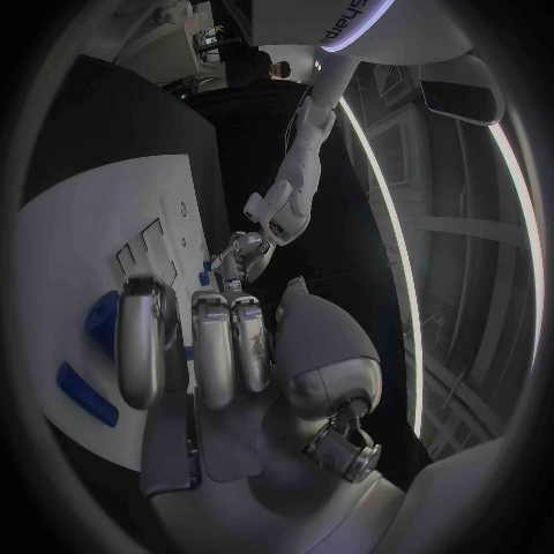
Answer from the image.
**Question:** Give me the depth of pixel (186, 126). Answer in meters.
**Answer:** The z-distance from the camera to pixel (186, 126) is 0.256 meters.

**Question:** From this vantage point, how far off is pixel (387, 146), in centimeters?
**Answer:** Along the camera's viewing axis, pixel (387, 146) is 173.6 centimeters out.

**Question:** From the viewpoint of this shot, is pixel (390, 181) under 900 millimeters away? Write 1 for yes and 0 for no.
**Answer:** 0

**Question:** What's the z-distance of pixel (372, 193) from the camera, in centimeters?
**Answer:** The camera is separated from pixel (372, 193) by 219.8 centimeters.

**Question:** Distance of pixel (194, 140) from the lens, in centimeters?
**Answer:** Relative to the camera, pixel (194, 140) sits at a depth of 31.0 centimeters.

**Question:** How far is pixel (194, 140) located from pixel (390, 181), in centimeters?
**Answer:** The distance of pixel (194, 140) from pixel (390, 181) is about 282.2 centimeters.

